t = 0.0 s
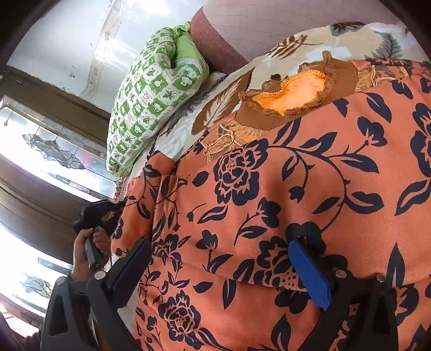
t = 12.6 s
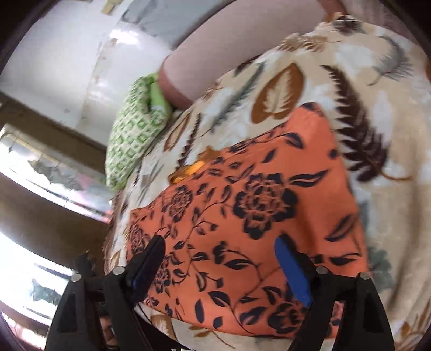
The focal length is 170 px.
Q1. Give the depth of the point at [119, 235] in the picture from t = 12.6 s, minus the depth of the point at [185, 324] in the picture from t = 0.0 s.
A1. 419 mm

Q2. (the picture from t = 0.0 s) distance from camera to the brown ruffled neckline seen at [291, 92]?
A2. about 136 mm

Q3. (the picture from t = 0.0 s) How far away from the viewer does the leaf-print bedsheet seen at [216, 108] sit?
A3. about 257 mm

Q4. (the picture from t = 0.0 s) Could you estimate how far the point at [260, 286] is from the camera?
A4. about 97 mm

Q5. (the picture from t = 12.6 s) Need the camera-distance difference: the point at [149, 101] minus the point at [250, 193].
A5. about 379 mm

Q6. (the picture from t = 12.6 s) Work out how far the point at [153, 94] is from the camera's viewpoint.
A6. about 557 mm

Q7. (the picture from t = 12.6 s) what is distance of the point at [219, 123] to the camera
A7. about 324 mm

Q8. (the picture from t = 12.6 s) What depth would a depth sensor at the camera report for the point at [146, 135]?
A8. about 534 mm

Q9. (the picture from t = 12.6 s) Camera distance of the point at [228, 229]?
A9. about 171 mm

